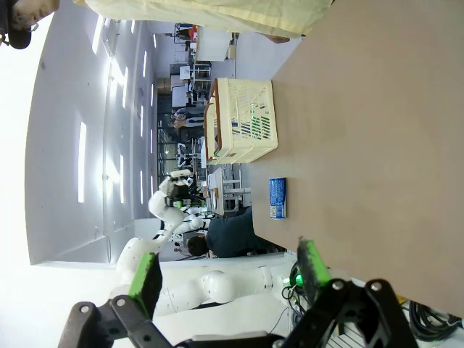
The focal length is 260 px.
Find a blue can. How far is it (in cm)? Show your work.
Position in the image: (278, 184)
Edges: (277, 177), (277, 218)
Apparent span = 218 − 177 = 41 px
Real span ≈ 13.1 cm
Distance = focal length × real span ÷ apparent span = 260 × 13.1 ÷ 41 = 83.1 cm
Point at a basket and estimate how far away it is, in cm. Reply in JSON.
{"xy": [241, 132], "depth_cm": 84.8}
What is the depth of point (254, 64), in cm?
367.2
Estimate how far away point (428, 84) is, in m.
0.28
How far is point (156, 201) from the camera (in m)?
1.11
